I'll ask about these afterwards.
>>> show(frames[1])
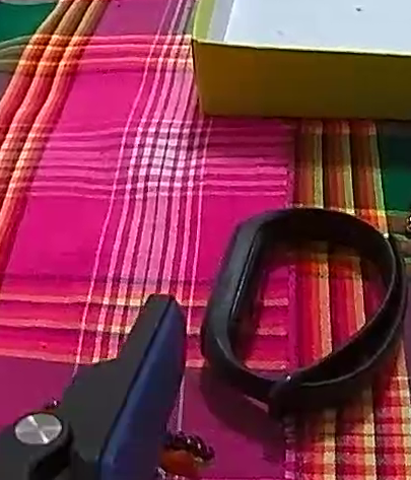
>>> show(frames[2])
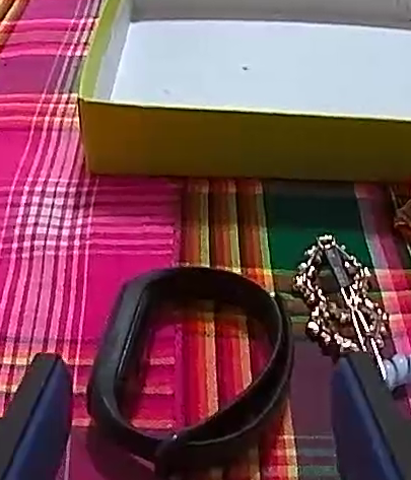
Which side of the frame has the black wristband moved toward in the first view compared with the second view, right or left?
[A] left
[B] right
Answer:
B
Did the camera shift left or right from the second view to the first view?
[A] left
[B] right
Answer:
A
